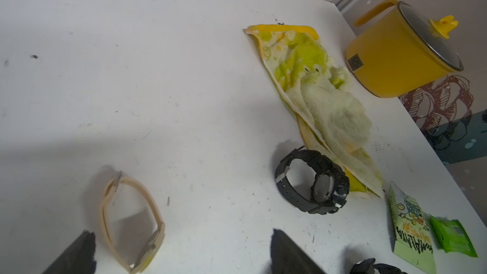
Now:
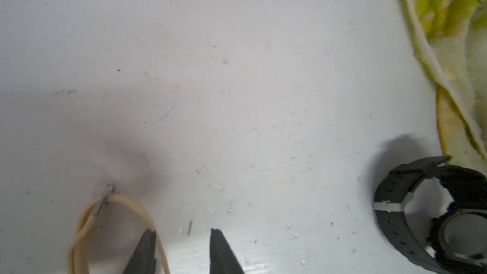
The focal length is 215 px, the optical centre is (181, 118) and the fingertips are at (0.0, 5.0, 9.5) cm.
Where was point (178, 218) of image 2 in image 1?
[160, 195]
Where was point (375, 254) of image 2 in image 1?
[283, 211]
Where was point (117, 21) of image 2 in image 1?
[113, 86]
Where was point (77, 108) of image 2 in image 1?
[93, 133]
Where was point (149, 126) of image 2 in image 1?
[137, 141]
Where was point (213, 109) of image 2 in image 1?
[173, 131]
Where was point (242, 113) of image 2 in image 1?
[191, 132]
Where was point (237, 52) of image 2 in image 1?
[183, 100]
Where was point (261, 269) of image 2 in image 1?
[215, 224]
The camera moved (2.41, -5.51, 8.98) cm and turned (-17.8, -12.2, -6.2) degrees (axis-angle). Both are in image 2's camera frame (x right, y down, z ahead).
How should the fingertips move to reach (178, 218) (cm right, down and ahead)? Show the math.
Match in image 1: (160, 195)
Lens distortion: small
With the camera's turn undone = (160, 195) rotated by (17.8, 12.2, 6.2) degrees = (202, 125)
Disparity in y = 125 − 218 = -93 px
Pixels from centre = 125 − 118 = 7 px
Depth = (focal length × move down − pixels from centre × move ahead) ÷ disparity = (215 × (-5.51) − 7 × 8.98) ÷ (-93) = (-1184.65 − 62.86) ÷ (-93) = -1247.51 ÷ (-93) = 13.4 cm
Right of the camera ≈ -0.2 cm
Down from the camera ≈ 5.8 cm
From the fingertips = (right, down, depth) − fingertips = (-0.2, 5.8, 13.4) − (0.0, 5.0, 9.5) = (-0.2, 0.8, 3.9) cm
Between the fingers? no
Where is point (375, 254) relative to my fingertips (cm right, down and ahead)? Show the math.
Match in image 1: (283, 211)
Lens distortion: small
With the camera's turn undone = (283, 211) rotated by (17.8, 12.2, 6.2) degrees = (325, 158)
Disparity in y = 158 − 254 = -96 px
Pixels from centre = 158 − 118 = 40 px
Depth = (focal length × move down − pixels from centre × move ahead) ÷ disparity = (215 × (-5.51) − 40 × 8.98) ÷ (-96) = (-1184.65 − 359.2) ÷ (-96) = -1543.85 ÷ (-96) = 16.1 cm
Right of the camera ≈ 14.7 cm
Down from the camera ≈ 9.6 cm
From the fingertips = (right, down, depth) − fingertips = (14.7, 9.6, 16.1) − (0.0, 5.0, 9.5) = (14.7, 4.6, 6.6) cm
Between the fingers? no
